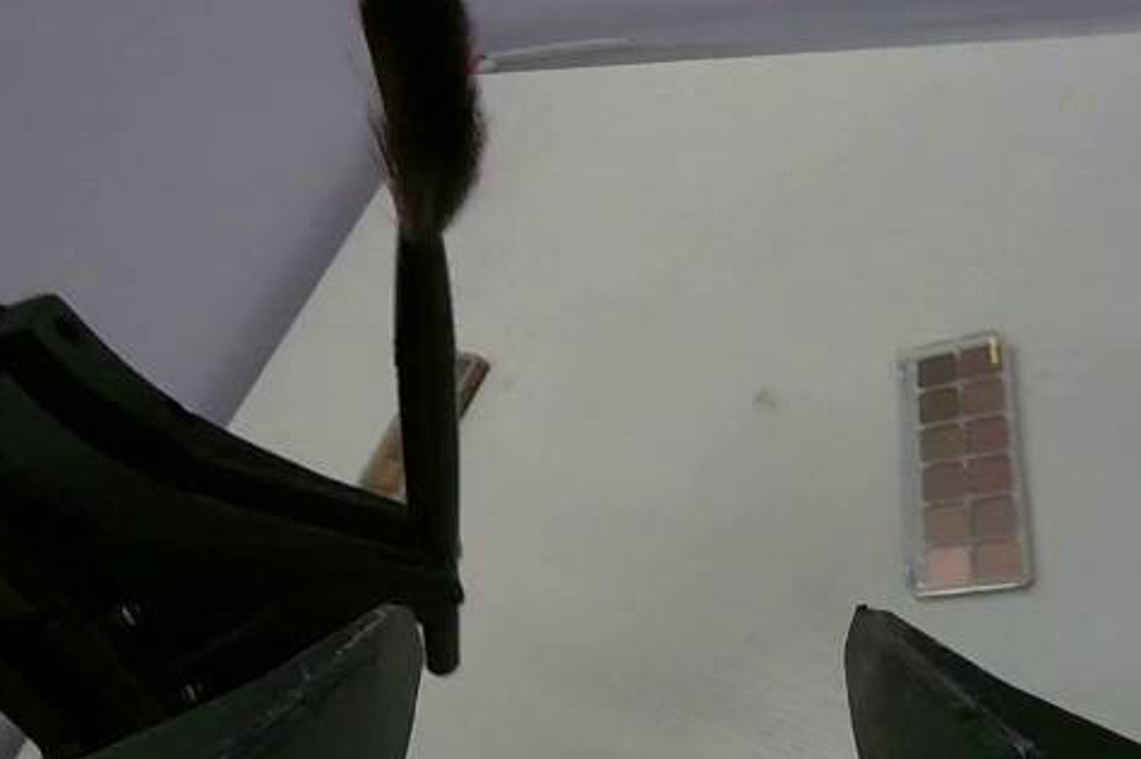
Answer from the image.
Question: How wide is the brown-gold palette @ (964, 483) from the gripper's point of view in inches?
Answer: 2.0

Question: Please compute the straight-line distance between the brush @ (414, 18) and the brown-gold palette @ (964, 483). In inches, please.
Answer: 13.2

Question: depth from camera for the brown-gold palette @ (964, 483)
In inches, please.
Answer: 16.9

